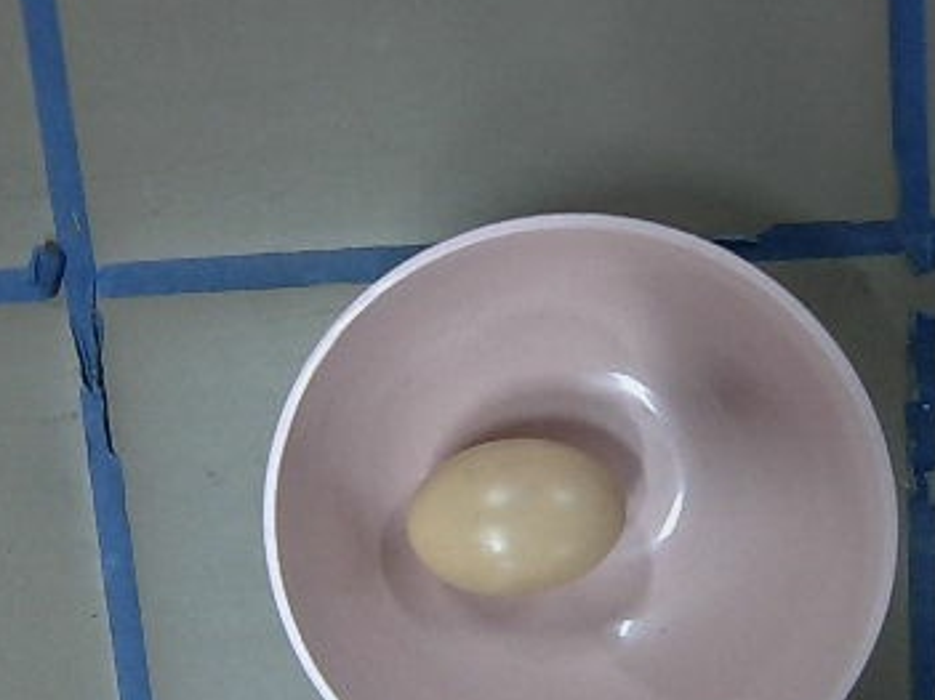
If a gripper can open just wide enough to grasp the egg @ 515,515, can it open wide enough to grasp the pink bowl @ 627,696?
no
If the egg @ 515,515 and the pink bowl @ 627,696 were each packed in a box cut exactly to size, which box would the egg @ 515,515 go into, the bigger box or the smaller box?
the smaller box
